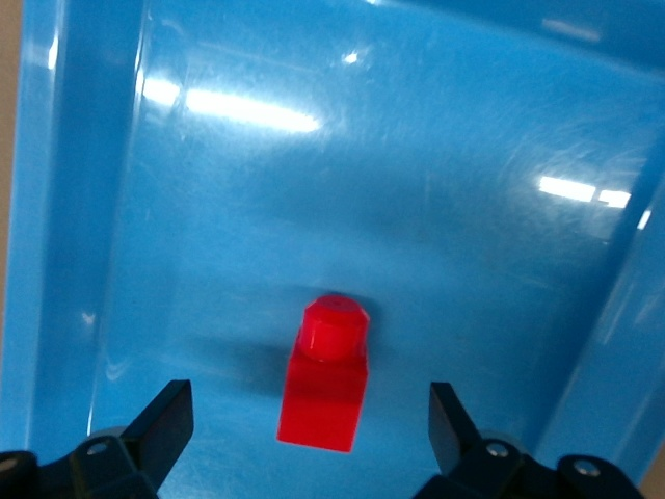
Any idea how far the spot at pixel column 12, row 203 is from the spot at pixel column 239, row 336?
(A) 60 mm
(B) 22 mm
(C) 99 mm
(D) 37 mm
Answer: (C) 99 mm
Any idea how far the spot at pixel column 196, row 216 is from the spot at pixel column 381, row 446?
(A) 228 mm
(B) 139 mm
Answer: (B) 139 mm
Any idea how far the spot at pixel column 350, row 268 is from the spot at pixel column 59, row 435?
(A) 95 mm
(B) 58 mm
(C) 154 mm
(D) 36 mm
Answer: (C) 154 mm
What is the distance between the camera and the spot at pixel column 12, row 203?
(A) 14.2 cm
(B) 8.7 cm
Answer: (A) 14.2 cm
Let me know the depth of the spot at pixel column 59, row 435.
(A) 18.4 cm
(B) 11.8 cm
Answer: (A) 18.4 cm
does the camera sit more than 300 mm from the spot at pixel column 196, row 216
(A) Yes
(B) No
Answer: (B) No
